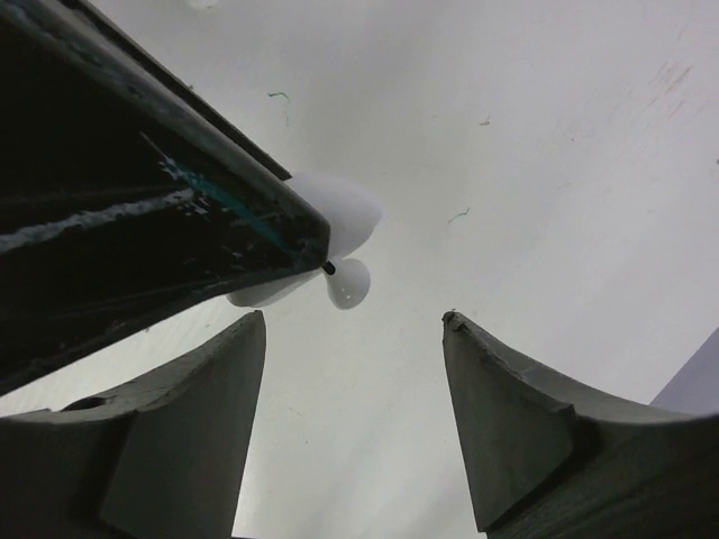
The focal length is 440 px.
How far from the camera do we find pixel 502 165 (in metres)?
0.28

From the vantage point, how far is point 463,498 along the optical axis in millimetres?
436

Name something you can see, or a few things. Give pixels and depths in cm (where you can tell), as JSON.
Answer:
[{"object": "small white earbud", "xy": [348, 285]}, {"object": "case", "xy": [343, 211], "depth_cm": 10.4}]

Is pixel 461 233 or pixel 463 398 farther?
pixel 461 233

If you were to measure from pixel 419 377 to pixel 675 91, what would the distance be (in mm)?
272

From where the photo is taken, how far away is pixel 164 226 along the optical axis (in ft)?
0.25

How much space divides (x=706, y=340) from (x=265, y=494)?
18.60 inches

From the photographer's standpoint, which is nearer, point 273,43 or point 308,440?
point 273,43

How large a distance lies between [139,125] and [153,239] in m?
0.02

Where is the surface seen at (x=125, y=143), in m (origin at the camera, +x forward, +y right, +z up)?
(0.065, -0.035, 0.019)

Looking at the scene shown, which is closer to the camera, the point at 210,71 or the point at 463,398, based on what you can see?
the point at 463,398

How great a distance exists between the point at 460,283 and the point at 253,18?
205 mm

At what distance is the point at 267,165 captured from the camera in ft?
0.35

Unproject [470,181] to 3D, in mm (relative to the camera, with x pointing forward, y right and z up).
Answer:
(276, 70, 57)

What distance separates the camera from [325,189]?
4.11 inches

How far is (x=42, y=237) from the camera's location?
0.06 metres

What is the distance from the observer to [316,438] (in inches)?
13.02

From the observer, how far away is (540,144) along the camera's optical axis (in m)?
0.28
